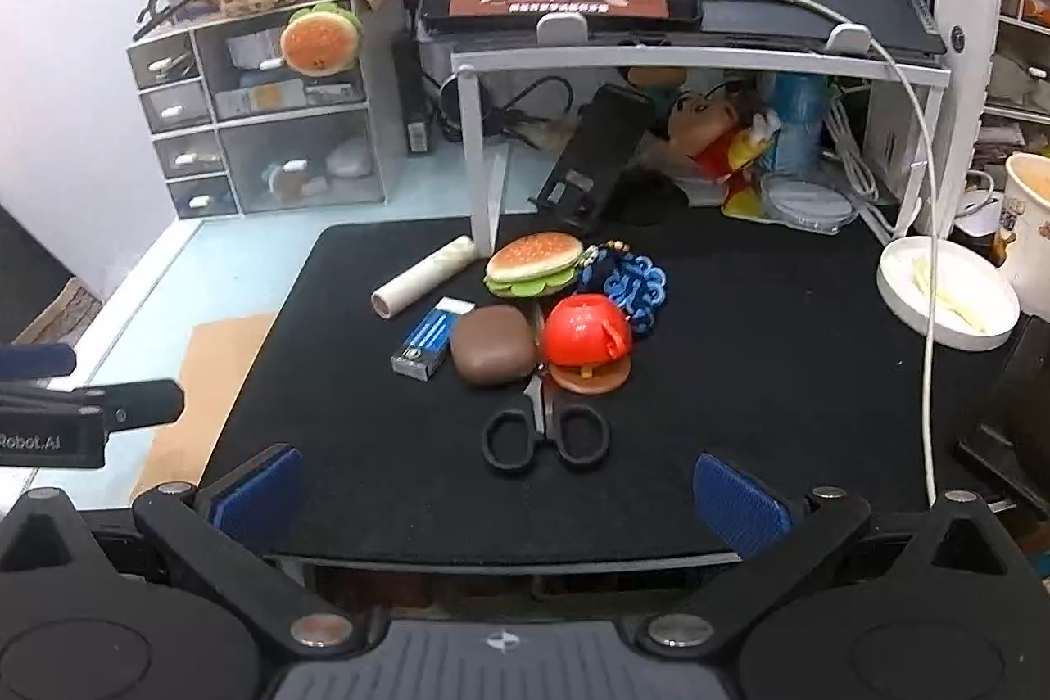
What's the grasp width for the toy hamburger at <536, 266>? Report lengths in mm. Answer: approximately 59mm
At what distance from the camera does the toy hamburger at <536, 266> appear? Report lengths in mm. Answer: approximately 363mm
